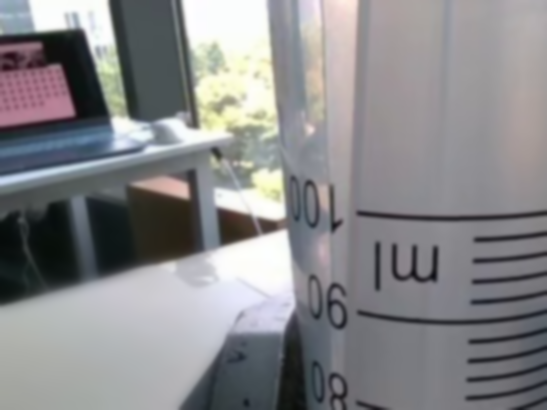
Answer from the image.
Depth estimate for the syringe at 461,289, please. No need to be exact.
6cm
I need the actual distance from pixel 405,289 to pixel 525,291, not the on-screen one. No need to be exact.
1cm
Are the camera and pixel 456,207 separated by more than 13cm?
no
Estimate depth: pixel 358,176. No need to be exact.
7cm
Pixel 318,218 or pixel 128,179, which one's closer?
pixel 318,218
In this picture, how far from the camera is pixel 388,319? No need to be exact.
7cm
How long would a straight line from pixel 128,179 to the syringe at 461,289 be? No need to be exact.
106cm
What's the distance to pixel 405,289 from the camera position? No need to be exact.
7cm
